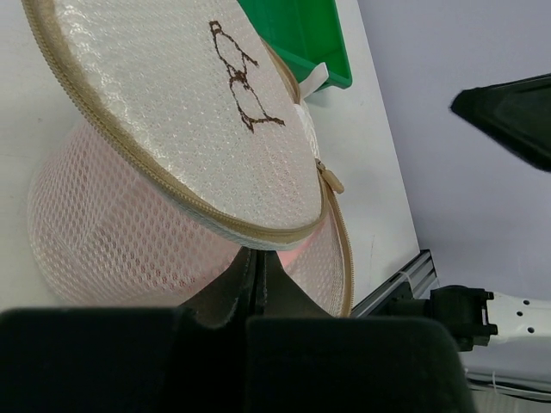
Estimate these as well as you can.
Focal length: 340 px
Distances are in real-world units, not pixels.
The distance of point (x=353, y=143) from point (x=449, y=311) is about 12.2 inches.
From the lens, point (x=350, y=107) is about 24.3 inches away.
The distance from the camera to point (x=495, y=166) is 26.8 inches.
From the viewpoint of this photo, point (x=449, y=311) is 18.8 inches away.
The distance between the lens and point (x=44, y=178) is 8.6 inches.
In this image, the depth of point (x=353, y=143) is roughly 23.6 inches.
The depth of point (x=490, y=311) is 17.9 inches.
